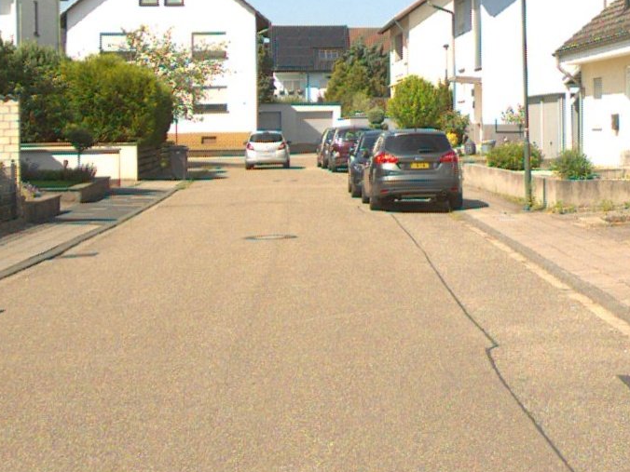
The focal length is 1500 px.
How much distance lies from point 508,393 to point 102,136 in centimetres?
3980

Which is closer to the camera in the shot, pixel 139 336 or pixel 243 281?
pixel 139 336

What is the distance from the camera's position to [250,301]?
44.5 ft

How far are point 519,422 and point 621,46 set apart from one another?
86.7ft

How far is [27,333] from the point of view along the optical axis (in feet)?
39.0

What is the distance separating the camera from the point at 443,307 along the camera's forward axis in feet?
42.4

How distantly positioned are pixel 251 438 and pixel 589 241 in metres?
12.4

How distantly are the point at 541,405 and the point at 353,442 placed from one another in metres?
1.41

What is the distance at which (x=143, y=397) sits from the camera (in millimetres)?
8932

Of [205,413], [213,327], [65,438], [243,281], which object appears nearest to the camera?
[65,438]

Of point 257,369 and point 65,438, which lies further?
point 257,369

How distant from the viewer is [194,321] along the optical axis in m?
12.3

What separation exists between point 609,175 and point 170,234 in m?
11.6

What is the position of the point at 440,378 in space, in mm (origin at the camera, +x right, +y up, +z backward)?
(767, -832, -9253)

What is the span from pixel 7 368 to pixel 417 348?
2764 mm

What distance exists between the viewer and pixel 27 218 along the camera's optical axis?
26064 mm

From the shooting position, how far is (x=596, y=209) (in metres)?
25.5

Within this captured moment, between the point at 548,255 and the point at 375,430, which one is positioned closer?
the point at 375,430

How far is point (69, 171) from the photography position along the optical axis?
3829 cm

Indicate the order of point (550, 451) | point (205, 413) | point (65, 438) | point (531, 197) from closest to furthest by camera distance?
point (550, 451)
point (65, 438)
point (205, 413)
point (531, 197)

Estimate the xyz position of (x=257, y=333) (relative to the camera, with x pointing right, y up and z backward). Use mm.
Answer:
(-422, -691, -11447)

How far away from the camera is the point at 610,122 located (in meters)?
37.1

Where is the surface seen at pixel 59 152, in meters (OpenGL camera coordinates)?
(-6.95, 2.21, -41.81)
